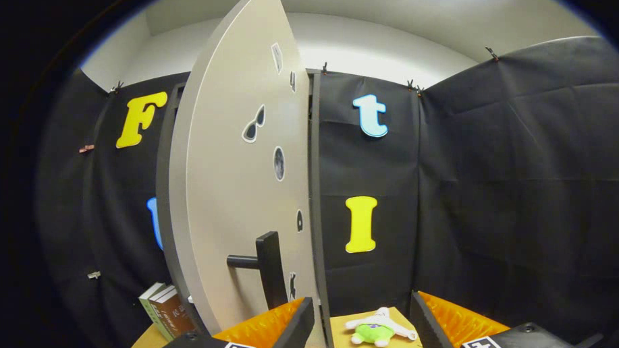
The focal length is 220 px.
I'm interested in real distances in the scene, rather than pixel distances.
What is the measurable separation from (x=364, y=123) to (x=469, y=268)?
42.43 inches

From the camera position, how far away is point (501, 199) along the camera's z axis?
2.165ft

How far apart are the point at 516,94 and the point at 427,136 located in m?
0.69

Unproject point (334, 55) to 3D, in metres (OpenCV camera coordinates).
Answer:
(0.115, -0.961, 1.345)

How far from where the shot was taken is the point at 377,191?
119.8cm

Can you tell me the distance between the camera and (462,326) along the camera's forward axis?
0.06m

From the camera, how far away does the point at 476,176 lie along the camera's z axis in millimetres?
816

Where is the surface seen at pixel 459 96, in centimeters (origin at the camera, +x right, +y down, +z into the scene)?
(77.7, -53.2, 94.9)

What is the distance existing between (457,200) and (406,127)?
633mm

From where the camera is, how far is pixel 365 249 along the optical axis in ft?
3.72

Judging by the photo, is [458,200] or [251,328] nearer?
[251,328]

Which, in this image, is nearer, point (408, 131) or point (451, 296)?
point (451, 296)

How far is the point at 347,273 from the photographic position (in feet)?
3.60

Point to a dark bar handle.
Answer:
[266,270]

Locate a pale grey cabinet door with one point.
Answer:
(235,174)

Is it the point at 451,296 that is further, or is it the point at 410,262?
the point at 410,262

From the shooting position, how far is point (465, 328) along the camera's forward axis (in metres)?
0.06

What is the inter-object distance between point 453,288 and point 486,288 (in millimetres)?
230

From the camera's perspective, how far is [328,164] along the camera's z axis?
1187mm
